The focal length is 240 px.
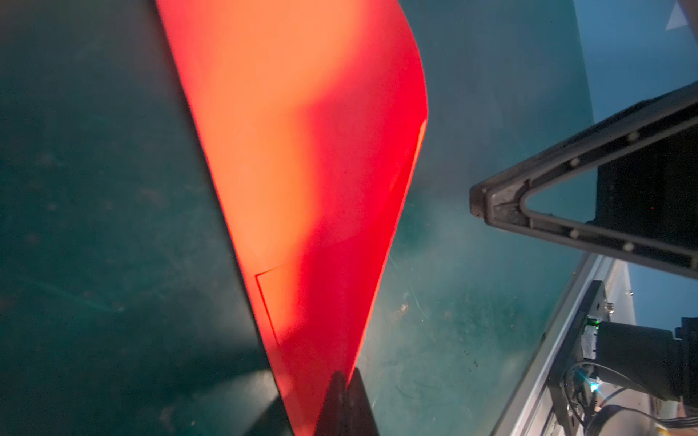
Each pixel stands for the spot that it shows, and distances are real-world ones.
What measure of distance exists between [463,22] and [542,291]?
0.233 meters

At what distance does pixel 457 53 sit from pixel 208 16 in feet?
0.532

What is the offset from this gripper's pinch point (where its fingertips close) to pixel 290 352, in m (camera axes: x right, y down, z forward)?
(-0.021, -0.004, 0.001)

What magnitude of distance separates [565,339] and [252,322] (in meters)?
0.315

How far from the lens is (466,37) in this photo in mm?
180

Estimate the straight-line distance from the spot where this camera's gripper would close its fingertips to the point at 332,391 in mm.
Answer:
18

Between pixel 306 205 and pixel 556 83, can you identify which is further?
pixel 556 83

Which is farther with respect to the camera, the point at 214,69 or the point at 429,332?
the point at 429,332

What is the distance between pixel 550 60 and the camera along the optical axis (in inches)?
10.96

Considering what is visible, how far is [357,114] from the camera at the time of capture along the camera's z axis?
0.106 meters

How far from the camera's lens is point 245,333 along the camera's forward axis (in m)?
0.089

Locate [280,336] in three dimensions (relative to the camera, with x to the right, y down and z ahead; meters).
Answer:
(-0.025, 0.041, 0.094)

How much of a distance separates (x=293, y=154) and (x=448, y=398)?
0.162m

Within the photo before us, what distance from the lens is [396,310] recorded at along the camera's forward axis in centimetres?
13.0

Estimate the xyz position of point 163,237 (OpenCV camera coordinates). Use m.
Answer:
(-0.057, 0.004, 0.077)

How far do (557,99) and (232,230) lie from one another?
0.374 metres

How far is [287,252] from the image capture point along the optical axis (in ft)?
0.316

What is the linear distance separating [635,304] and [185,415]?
2.198ft

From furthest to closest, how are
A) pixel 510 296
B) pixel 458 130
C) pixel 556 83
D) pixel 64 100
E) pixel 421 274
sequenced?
pixel 556 83 > pixel 510 296 > pixel 458 130 > pixel 421 274 > pixel 64 100

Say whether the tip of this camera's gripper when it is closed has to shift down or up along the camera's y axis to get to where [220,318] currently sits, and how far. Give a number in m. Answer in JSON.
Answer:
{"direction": "up", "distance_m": 0.020}

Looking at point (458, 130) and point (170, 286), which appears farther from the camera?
point (458, 130)

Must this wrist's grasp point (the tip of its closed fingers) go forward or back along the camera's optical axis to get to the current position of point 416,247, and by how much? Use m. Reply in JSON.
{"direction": "forward", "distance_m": 0.046}

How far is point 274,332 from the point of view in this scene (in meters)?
0.093

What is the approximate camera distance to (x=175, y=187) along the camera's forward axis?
0.079 m

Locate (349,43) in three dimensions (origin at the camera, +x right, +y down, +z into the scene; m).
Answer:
(0.001, -0.069, 0.099)

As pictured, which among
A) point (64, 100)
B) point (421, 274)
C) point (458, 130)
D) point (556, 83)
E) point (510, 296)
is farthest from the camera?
point (556, 83)

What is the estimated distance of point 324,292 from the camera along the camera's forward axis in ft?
0.341
